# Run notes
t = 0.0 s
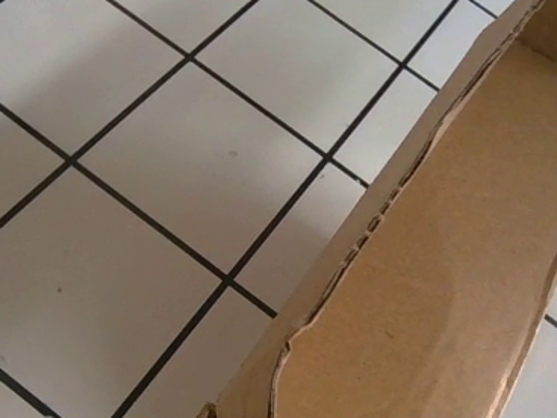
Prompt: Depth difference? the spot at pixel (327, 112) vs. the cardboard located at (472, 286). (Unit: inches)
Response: ~8.9 inches

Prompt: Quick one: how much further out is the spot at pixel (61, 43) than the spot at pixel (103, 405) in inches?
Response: ~3.5 inches

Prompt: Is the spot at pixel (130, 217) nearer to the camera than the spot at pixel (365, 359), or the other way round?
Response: the spot at pixel (365, 359)

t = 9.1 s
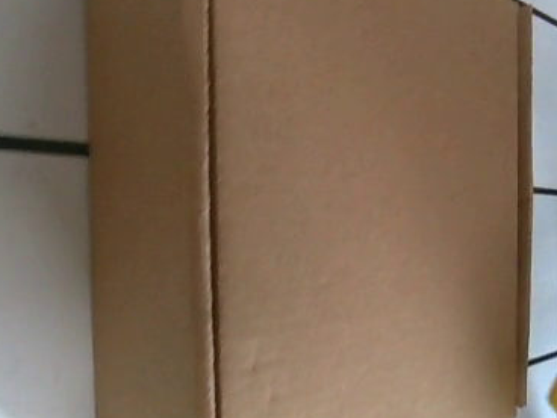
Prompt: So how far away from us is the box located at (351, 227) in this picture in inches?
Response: ~6.2 inches

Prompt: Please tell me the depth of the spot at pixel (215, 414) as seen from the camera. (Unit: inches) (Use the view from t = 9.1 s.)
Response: ~4.9 inches

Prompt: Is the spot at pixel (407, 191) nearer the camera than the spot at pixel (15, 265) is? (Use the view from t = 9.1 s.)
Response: no

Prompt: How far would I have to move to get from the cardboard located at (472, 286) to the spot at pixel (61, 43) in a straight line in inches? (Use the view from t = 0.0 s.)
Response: ~11.0 inches

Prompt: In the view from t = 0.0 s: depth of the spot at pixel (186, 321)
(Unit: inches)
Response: ~10.9 inches

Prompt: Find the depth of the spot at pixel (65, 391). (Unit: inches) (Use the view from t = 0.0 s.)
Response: ~9.6 inches

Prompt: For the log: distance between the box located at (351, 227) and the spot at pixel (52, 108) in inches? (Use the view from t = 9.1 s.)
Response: ~3.3 inches

